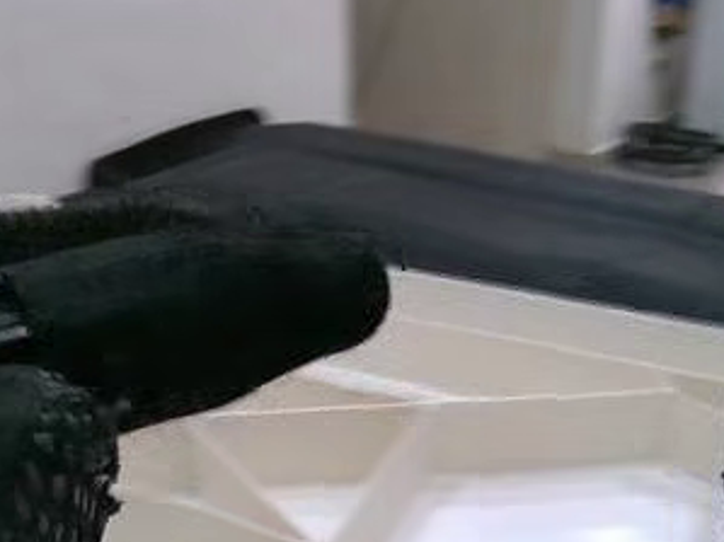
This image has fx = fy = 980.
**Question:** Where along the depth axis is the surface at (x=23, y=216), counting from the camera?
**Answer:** approx. 17.0cm

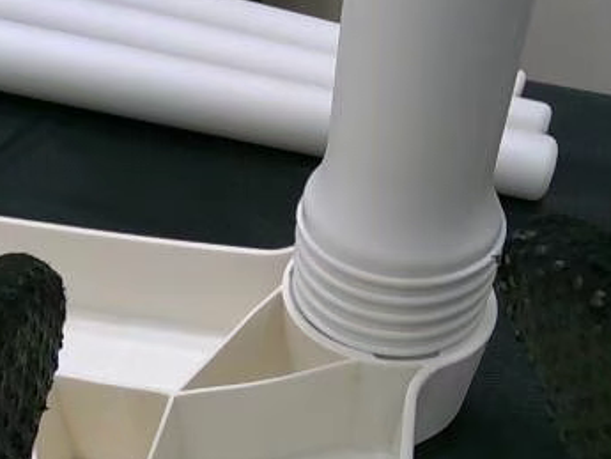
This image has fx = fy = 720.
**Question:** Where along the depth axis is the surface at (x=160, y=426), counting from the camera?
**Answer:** approx. 15.9cm

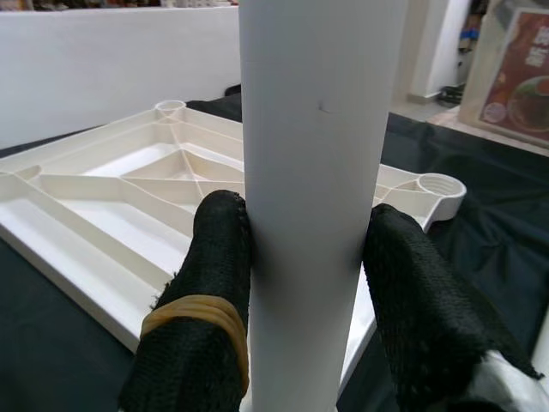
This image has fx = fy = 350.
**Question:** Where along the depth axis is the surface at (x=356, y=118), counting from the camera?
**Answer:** approx. 7.1cm

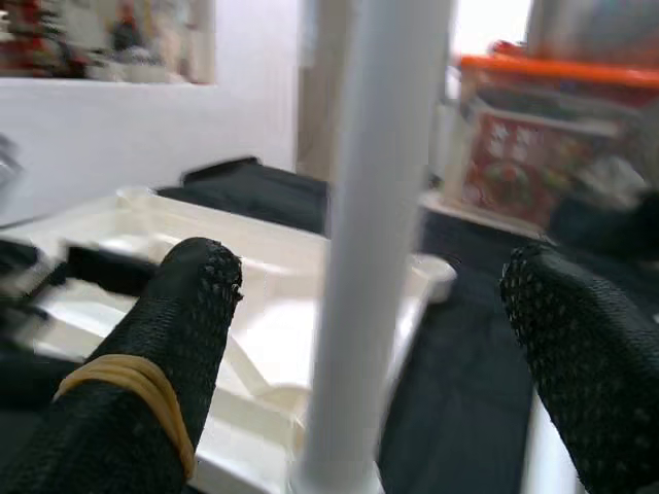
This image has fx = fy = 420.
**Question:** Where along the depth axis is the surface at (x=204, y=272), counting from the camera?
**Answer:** approx. 8.3cm

